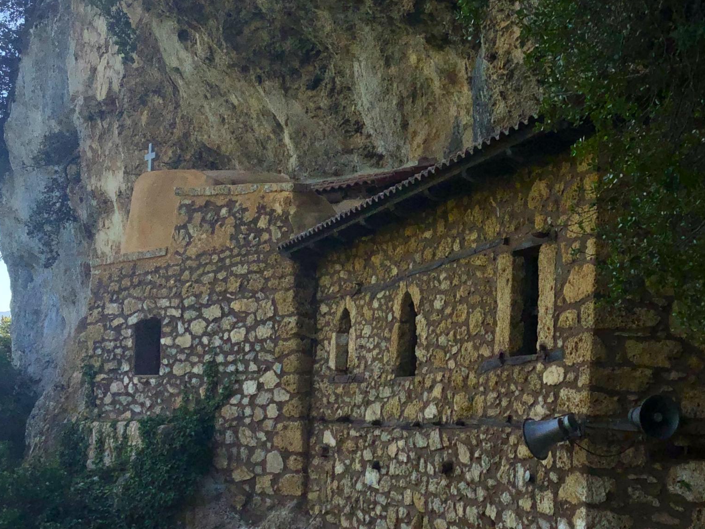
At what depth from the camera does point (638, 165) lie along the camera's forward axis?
20.4 feet

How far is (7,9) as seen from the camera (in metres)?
24.6

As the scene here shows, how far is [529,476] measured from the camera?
756 cm

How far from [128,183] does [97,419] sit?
478cm

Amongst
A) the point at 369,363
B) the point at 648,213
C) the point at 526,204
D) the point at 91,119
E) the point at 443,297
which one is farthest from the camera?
the point at 91,119

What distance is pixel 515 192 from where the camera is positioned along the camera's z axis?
27.3ft

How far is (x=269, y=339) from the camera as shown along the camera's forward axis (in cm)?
1344

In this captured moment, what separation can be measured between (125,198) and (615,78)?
13.9 metres

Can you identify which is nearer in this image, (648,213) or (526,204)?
(648,213)

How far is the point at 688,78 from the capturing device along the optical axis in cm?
599

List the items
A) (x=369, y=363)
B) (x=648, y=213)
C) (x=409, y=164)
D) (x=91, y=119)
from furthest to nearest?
1. (x=91, y=119)
2. (x=409, y=164)
3. (x=369, y=363)
4. (x=648, y=213)

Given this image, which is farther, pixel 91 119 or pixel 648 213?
pixel 91 119

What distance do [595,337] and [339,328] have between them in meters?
5.90

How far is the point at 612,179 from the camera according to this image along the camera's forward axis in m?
6.76

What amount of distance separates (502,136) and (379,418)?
4.24 metres

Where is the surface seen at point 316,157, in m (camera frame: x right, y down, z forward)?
(-0.53, -1.64, 16.21)

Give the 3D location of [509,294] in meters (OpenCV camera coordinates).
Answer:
(1.25, 0.24, 8.22)

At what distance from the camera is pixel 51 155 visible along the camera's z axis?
72.6 ft

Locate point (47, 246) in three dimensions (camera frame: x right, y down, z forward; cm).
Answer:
(-629, -36, 2278)

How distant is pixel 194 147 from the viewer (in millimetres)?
18287

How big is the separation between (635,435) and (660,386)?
1.25ft

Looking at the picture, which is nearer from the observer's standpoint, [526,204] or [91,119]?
[526,204]

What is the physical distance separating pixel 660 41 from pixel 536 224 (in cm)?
211
